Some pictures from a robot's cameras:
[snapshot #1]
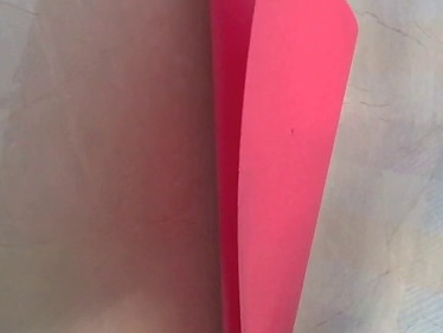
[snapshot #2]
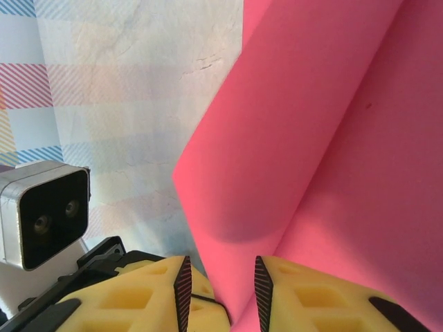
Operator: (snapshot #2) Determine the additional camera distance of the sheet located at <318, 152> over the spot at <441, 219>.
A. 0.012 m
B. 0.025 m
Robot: B. 0.025 m
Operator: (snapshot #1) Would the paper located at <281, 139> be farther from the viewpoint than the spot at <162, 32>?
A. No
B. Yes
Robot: B. Yes
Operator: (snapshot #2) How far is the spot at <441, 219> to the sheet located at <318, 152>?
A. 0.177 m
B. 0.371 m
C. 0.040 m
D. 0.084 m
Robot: C. 0.040 m
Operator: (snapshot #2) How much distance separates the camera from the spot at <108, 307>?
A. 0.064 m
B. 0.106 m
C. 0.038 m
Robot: A. 0.064 m
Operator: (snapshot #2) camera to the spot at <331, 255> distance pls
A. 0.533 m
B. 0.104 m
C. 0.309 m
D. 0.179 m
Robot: B. 0.104 m
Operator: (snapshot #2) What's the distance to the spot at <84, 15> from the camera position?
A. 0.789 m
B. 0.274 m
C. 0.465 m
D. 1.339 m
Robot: B. 0.274 m
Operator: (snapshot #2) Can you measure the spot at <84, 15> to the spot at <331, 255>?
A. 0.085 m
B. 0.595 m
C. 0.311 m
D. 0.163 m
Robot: C. 0.311 m
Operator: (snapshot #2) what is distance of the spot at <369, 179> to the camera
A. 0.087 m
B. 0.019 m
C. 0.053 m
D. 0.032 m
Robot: A. 0.087 m
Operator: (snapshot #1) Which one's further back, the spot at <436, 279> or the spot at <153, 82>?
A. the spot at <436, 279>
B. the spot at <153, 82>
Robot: A. the spot at <436, 279>
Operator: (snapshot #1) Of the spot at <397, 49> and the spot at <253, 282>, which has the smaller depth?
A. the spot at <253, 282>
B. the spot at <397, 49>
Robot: A. the spot at <253, 282>
